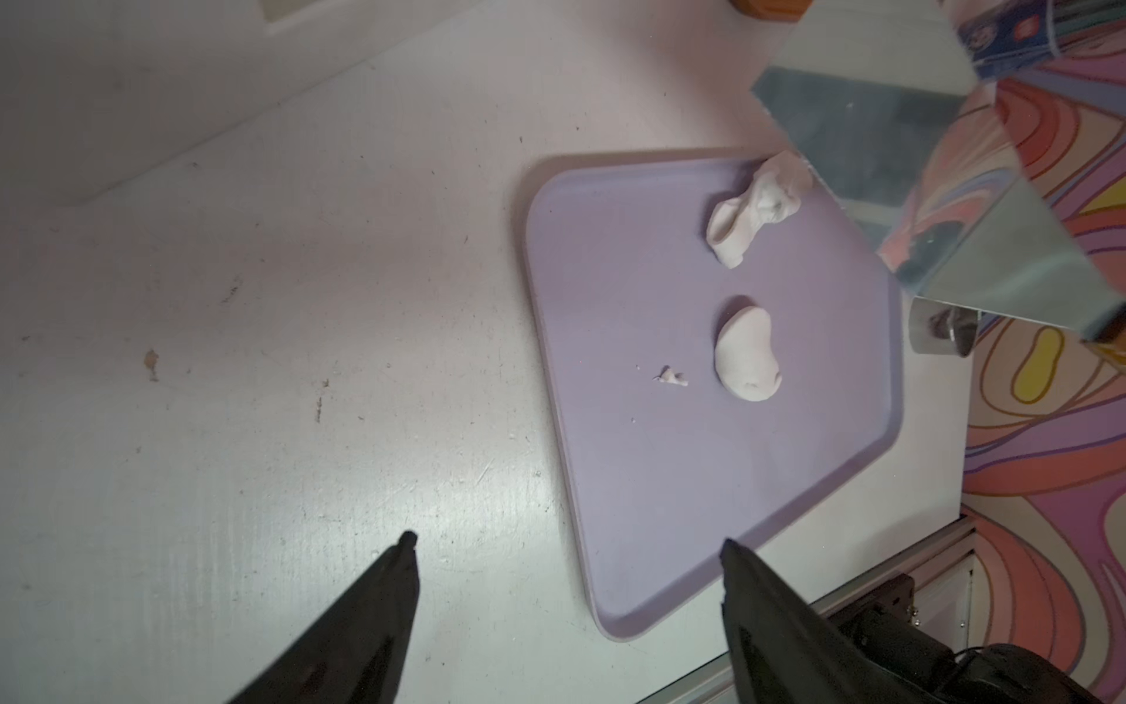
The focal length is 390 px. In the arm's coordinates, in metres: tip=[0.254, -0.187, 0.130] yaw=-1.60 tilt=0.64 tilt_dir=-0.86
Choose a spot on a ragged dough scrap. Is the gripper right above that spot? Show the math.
Ragged dough scrap: at (752, 209)
Going straight down, the gripper lands at: (452, 443)
Offset right in the picture ≈ 0.197 m
Offset up in the picture ≈ 0.128 m
Picture right, in the arm's axes = (cos(yaw), sin(yaw)) = (cos(-1.60), sin(-1.60)) = (-0.029, -1.000)
Picture up, in the arm's axes = (-sin(yaw), cos(yaw)) = (1.000, -0.029)
Move = offset right × picture right + offset up × picture up = 0.197 × (-0.029, -1.000) + 0.128 × (1.000, -0.029) = (0.122, -0.201) m
Target = tip + move = (0.254, -0.187) + (0.122, -0.201) = (0.376, -0.388) m
Distance to move = √(0.122² + (-0.201)²) = 0.235 m
Lined up (within 0.02 m)? 0.235 ≥ 0.02, so no
